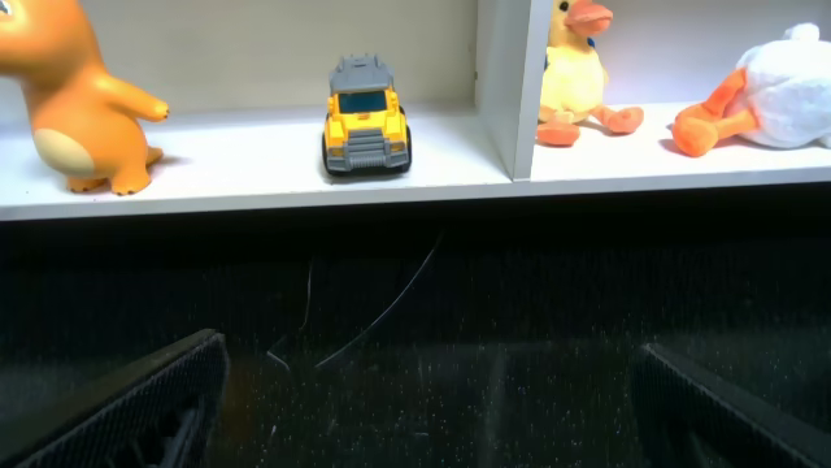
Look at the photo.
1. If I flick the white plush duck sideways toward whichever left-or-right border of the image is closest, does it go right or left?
right
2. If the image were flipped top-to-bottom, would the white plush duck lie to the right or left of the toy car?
right
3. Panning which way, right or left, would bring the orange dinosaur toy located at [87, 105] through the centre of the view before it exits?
left
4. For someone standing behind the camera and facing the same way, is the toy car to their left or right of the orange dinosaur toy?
right
